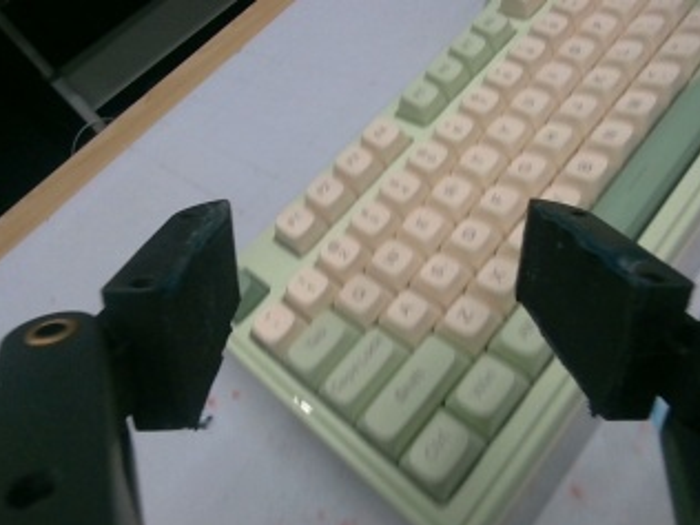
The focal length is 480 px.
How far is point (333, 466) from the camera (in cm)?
17.8
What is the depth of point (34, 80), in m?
1.388
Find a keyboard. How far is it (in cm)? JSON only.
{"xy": [590, 105], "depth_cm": 19.7}
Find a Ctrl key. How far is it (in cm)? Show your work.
Location: (441, 457)
Opposite edges: (419, 484), (464, 426)
Size in pixels = √((464 - 419)² + (484 - 426)²) = 73 px
Real size ≈ 2.1 cm
Depth = focal length · real size / size in pixels = 480 · 2.1 / 73 = 13.8 cm
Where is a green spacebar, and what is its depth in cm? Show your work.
Location: (645, 180)
Opposite edges: (648, 139), (686, 166)
Size in pixels = √((686 - 648)² + (166 - 139)²) = 47 px
Real size ≈ 1.7 cm
Depth = focal length · real size / size in pixels = 480 · 1.7 / 47 = 17.4 cm
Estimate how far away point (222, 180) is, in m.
0.303
